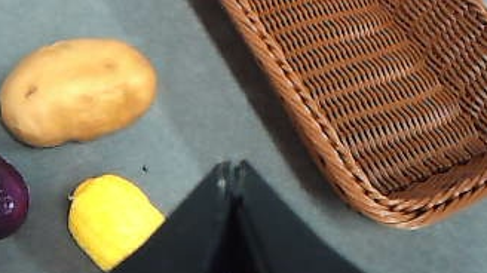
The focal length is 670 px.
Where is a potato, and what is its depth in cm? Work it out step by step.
Location: (80, 89)
Opposite edges: (69, 41), (85, 140)
Span in the image = √((85 - 69)² + (140 - 41)²) = 100 px
Actual span ≈ 6.2 cm
Distance = focal length · actual span / span in the image = 670 · 6.2 / 100 = 41.5 cm
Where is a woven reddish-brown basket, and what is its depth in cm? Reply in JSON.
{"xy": [417, 101], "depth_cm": 51.0}
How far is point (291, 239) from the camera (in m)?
0.096
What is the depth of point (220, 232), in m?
0.107
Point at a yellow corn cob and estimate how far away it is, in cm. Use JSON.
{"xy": [113, 217], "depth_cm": 36.3}
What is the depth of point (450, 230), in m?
0.454
